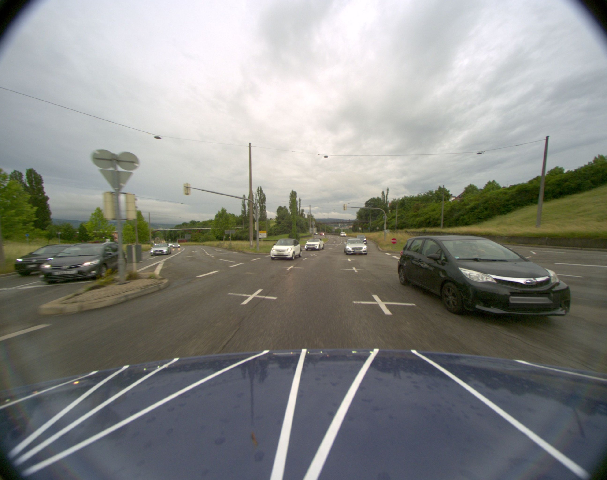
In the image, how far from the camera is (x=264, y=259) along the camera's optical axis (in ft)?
52.4

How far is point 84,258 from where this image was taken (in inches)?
364

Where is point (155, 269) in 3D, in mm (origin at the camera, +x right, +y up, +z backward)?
(-8990, -1610, -12828)

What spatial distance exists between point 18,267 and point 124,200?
1064 centimetres

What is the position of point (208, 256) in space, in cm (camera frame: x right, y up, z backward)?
(-918, -135, -2042)

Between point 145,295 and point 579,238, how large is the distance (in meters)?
31.7

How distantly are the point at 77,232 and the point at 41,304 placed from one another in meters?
89.5

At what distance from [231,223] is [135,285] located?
5834 cm

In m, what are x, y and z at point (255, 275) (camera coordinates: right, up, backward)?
(-2.25, -1.50, -9.80)

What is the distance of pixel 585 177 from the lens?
1232 inches

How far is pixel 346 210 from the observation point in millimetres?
34167

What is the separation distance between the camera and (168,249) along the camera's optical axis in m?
26.0

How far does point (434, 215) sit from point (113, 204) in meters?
66.4

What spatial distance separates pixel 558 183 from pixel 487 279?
47.2 metres

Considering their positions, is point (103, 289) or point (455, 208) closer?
point (103, 289)

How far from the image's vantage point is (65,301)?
6.27m

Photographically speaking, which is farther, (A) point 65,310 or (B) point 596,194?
(B) point 596,194

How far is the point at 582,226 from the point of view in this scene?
21.4m

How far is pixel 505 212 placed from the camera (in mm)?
38770

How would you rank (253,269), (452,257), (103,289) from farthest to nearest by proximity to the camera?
(253,269) → (103,289) → (452,257)

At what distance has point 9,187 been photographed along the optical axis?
16697 mm

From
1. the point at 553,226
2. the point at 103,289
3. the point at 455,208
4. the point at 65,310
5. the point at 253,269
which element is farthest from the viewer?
the point at 455,208

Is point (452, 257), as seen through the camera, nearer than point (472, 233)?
Yes
